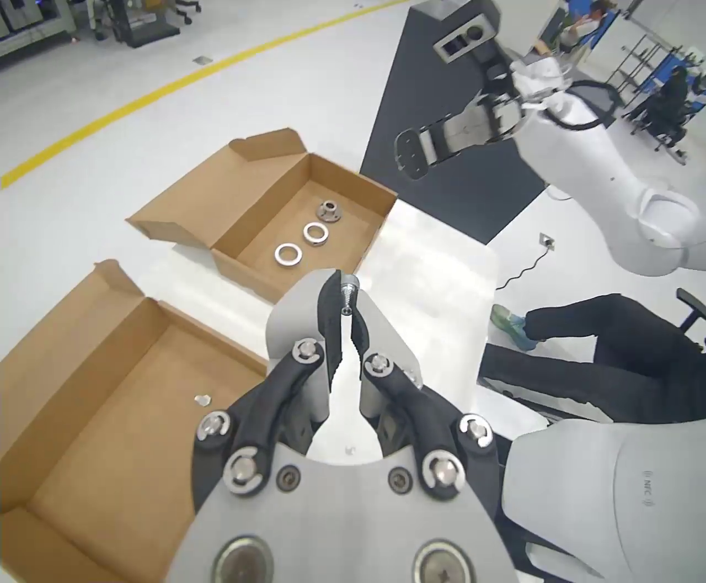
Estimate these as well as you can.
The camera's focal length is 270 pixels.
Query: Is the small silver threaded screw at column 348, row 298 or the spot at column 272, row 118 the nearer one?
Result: The small silver threaded screw at column 348, row 298.
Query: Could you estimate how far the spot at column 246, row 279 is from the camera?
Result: About 427 mm.
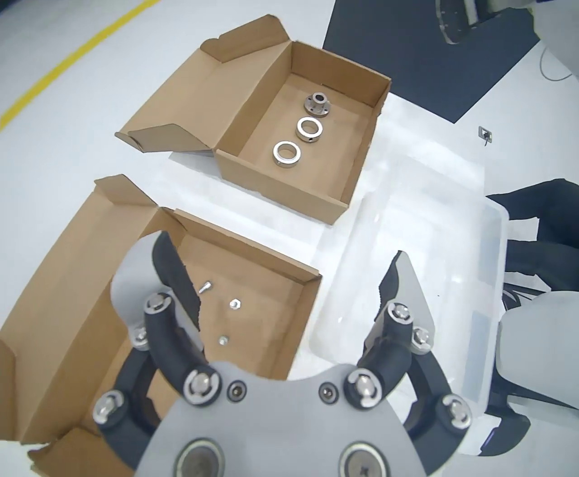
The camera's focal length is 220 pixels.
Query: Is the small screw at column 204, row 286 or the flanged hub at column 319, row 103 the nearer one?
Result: The small screw.
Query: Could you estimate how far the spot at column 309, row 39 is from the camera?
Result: About 1653 mm.
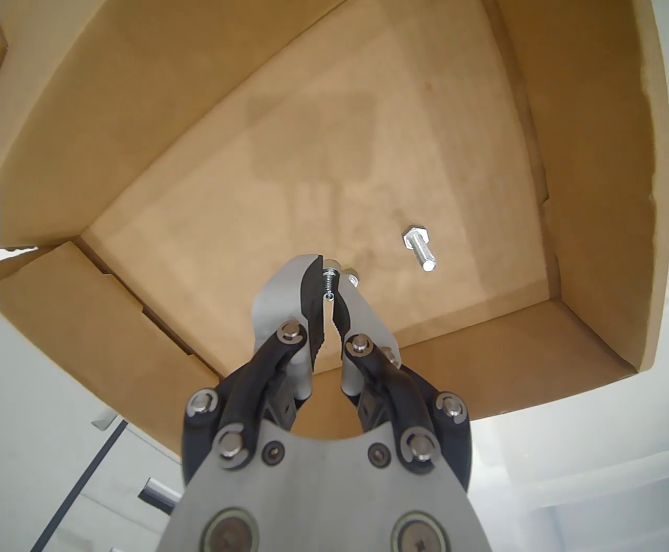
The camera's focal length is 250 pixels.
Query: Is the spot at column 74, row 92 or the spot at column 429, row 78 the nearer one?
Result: The spot at column 74, row 92.
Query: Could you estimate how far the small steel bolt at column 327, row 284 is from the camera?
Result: About 122 mm.
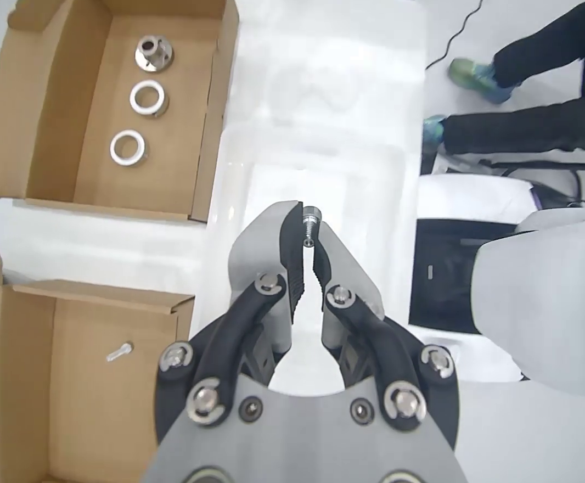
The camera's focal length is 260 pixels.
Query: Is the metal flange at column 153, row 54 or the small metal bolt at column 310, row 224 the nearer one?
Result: The small metal bolt.
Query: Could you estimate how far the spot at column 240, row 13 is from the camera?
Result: About 373 mm.
